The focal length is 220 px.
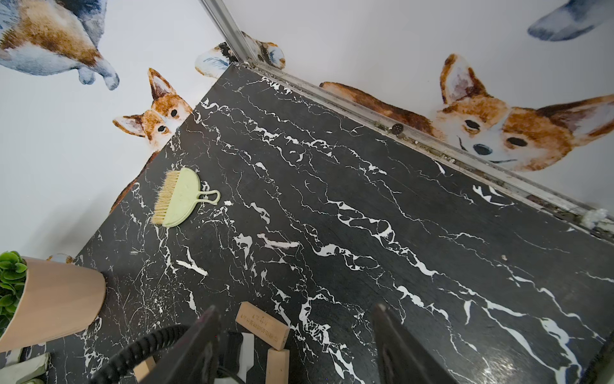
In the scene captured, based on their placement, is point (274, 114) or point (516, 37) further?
point (274, 114)

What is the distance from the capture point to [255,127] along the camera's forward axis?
430 mm

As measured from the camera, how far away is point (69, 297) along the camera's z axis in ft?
1.233

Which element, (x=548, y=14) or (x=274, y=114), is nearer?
(x=548, y=14)

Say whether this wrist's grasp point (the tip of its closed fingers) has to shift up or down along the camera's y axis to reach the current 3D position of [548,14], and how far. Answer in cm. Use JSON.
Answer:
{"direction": "up", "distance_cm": 17.3}

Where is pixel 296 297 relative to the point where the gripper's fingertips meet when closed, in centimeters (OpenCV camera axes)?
(-0.3, 8.1, 19.9)

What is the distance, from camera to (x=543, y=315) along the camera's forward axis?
7.98 inches

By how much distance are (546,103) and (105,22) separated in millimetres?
645

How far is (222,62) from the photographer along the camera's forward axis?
0.551 meters

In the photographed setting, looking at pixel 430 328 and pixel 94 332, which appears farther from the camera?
pixel 94 332

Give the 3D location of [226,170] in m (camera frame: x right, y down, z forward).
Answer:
(-0.140, -0.044, 0.421)

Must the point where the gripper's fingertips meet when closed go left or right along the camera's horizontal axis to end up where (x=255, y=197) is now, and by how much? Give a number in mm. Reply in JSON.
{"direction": "left", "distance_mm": 75}

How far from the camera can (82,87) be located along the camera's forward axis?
16.13 inches

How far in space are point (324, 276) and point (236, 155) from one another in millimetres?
271

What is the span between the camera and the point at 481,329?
215 millimetres

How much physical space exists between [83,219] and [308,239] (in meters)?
0.576

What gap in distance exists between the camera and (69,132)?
0.429m

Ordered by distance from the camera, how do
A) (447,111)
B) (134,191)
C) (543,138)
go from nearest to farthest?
(543,138), (447,111), (134,191)

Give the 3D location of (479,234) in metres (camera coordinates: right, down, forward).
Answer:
(0.203, 0.042, 0.240)

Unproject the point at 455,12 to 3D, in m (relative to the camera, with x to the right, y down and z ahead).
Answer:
(0.143, -0.154, 0.195)

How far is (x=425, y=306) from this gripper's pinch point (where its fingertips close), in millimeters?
211

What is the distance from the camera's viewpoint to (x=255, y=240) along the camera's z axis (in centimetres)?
34.6

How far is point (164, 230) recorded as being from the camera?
0.435m

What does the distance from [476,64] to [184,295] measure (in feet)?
1.612

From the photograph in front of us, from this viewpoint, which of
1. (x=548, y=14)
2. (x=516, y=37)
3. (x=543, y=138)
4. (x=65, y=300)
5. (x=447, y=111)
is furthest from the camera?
(x=65, y=300)

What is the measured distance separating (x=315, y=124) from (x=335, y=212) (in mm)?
156

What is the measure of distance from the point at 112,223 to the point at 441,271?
25.97 inches
